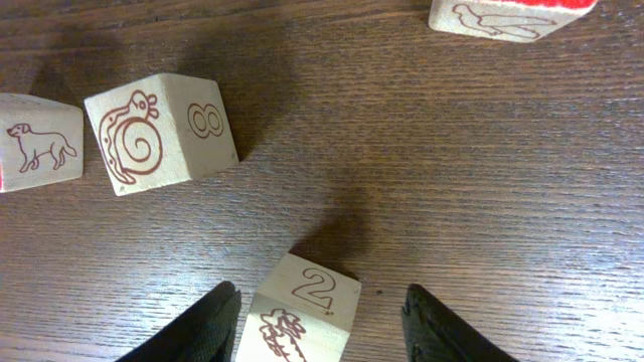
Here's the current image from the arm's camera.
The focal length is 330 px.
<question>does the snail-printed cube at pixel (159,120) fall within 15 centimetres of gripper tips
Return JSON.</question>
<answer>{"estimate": true}</answer>
